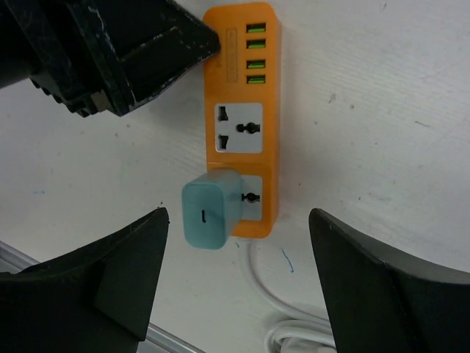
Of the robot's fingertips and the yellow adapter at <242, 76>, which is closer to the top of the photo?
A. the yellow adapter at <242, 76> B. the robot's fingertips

A. the yellow adapter at <242, 76>

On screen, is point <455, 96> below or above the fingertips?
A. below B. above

B. above

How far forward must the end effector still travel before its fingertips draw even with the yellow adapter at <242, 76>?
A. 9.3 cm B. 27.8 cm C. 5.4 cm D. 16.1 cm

A. 9.3 cm

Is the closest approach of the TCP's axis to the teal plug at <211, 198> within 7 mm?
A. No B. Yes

A. No

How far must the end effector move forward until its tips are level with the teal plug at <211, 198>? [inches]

0.7 in

